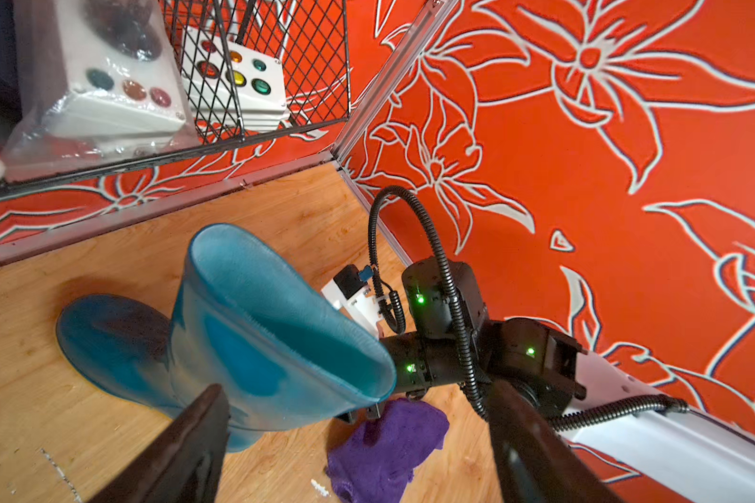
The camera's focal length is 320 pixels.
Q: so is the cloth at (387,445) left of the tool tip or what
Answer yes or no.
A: no
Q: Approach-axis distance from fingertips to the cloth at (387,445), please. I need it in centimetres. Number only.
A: 18.6
